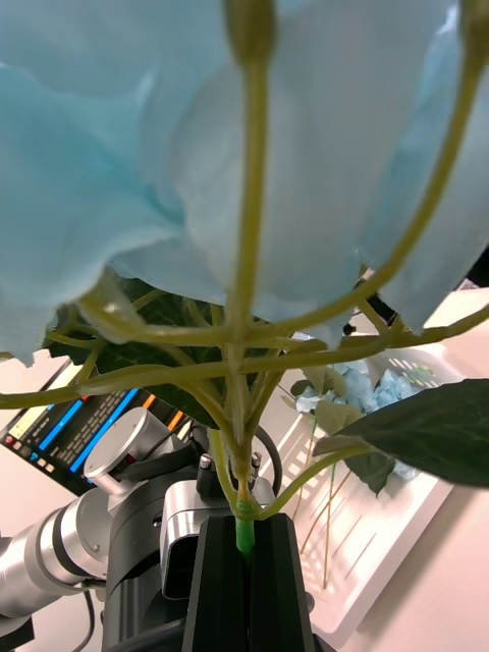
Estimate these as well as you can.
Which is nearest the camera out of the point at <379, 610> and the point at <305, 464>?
the point at <379, 610>
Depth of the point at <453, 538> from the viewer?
43.2 cm
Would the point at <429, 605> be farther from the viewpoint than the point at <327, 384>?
nope
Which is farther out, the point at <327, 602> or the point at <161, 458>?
the point at <327, 602>
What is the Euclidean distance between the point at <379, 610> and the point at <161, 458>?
37.1 cm
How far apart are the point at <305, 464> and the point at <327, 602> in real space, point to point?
21.9 cm
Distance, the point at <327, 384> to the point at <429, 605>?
27.5 cm
